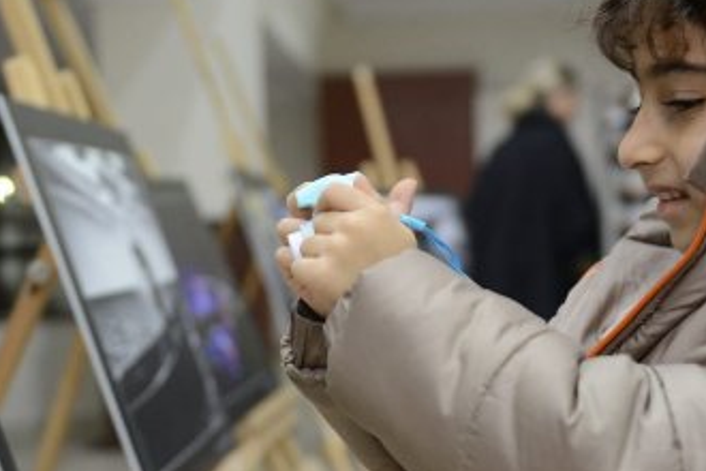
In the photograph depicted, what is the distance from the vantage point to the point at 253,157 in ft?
18.1

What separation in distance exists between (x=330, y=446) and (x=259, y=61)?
306 cm

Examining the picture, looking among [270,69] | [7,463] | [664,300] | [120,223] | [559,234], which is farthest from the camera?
[270,69]

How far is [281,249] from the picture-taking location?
0.85m

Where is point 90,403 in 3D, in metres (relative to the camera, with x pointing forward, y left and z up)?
(6.44, 1.36, -0.87)

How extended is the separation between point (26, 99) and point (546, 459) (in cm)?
128

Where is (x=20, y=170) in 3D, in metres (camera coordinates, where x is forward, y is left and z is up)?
(1.51, 0.40, 0.08)

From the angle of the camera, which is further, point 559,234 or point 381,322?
point 559,234

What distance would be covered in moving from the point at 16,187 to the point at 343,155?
7644 millimetres

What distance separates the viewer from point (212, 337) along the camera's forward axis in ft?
7.09

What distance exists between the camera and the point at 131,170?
2014 mm

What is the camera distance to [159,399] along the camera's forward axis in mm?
1643

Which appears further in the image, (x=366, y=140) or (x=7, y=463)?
(x=366, y=140)

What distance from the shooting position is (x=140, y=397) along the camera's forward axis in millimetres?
1555

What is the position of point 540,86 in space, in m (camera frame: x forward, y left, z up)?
(4.32, -0.62, 0.49)

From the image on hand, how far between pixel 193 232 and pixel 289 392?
0.50m

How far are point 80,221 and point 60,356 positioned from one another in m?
4.83

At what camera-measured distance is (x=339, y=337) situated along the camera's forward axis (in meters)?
0.77

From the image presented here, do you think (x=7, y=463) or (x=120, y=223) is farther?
(x=120, y=223)

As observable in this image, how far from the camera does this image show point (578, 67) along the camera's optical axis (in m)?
9.42

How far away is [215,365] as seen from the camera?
2081 mm

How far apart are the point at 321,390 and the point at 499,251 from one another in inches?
132

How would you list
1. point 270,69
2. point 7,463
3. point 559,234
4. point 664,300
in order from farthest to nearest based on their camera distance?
point 270,69 → point 559,234 → point 7,463 → point 664,300
